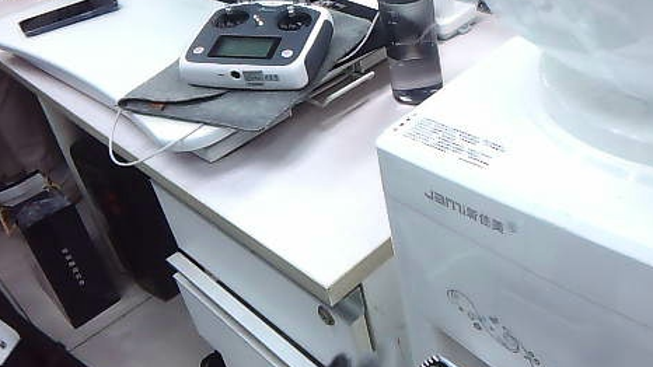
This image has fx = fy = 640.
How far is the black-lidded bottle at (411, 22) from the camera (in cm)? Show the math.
Actual size: about 6.2 cm
Opposite edges: (384, 27), (433, 19)
Size in the image = sqrt((433 - 384)^2 + (27 - 19)^2) = 50 px
Depth = focal length * actual size / size in the image = 640 * 6.2 / 50 = 79.4 cm
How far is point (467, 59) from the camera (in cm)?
94.7
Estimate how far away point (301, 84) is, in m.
0.774
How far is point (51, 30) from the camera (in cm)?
111.7
